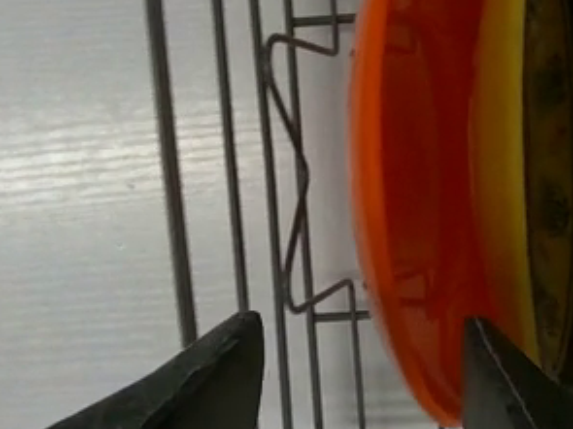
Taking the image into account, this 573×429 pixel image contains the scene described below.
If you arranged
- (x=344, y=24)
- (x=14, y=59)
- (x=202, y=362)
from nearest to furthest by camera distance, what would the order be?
(x=202, y=362), (x=344, y=24), (x=14, y=59)

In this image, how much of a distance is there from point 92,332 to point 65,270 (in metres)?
0.028

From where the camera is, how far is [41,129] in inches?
12.52

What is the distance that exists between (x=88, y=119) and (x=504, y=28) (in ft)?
0.627

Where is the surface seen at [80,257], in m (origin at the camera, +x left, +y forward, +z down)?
(0.082, 0.321, 0.017)

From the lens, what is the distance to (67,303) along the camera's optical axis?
0.324 metres

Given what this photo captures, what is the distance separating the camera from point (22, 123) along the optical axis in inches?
12.57

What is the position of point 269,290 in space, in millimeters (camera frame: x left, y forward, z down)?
(6, 310, 31)

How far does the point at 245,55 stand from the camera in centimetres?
30.2

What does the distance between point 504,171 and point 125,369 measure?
0.673 feet

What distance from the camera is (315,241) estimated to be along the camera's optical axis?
0.304 m

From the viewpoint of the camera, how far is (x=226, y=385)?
11.6 centimetres

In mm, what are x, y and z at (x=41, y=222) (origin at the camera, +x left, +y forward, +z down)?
(97, 322, 3)

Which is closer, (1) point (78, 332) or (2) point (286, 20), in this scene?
(2) point (286, 20)

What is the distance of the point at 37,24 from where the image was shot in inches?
12.37

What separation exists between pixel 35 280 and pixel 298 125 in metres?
0.125

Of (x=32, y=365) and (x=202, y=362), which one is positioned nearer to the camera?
(x=202, y=362)

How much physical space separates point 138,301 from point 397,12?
188mm

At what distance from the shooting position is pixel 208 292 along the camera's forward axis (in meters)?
0.313

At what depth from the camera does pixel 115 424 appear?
0.302 ft

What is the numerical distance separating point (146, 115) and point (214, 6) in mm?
50

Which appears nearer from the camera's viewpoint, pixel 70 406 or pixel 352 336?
pixel 352 336

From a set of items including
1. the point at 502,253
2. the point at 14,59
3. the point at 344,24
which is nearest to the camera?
the point at 502,253
